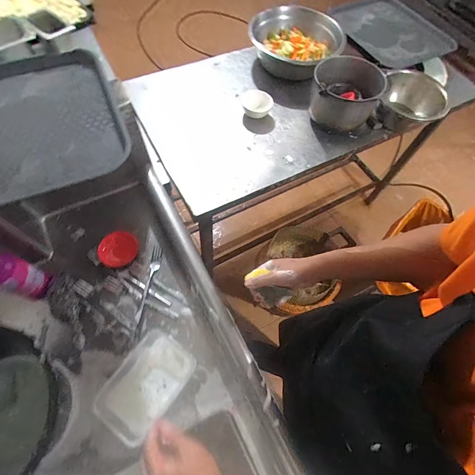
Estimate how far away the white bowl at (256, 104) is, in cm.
92.8
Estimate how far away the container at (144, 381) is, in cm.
55.3
